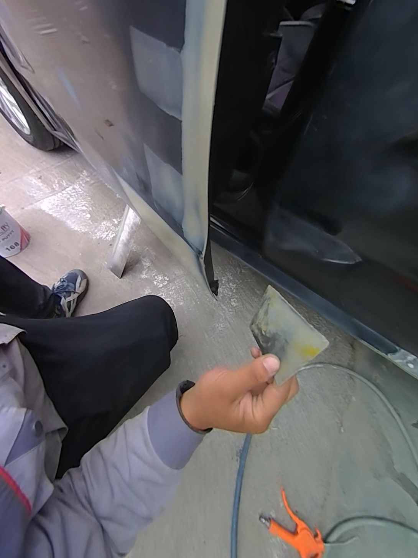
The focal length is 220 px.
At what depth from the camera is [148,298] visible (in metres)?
0.61

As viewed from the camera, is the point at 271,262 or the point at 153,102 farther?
the point at 271,262

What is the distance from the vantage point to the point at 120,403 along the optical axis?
44.3 centimetres

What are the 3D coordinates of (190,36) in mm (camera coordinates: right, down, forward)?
(-13, -163, 146)

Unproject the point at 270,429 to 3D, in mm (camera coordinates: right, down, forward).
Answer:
(189, 462, 670)

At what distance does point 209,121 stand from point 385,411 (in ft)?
3.19

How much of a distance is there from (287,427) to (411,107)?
2.552 feet

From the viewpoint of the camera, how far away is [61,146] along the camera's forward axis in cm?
121.4

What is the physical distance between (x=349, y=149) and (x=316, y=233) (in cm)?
14.5

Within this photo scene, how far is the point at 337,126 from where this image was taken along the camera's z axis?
0.892ft

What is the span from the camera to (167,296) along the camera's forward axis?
853mm

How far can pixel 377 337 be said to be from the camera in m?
0.51

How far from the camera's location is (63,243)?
0.94m

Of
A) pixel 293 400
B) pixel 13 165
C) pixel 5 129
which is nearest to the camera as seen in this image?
pixel 293 400

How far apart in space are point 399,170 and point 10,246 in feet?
3.91

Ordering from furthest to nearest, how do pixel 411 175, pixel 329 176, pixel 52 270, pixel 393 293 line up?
pixel 52 270 > pixel 393 293 > pixel 329 176 > pixel 411 175

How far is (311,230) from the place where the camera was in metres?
0.40

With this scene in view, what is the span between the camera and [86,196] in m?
1.09

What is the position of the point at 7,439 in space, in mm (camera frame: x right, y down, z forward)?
(-175, 139, 189)

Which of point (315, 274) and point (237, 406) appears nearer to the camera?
point (237, 406)

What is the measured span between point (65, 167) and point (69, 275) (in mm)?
764

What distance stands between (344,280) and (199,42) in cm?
60.2

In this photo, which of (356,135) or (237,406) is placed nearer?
(237,406)
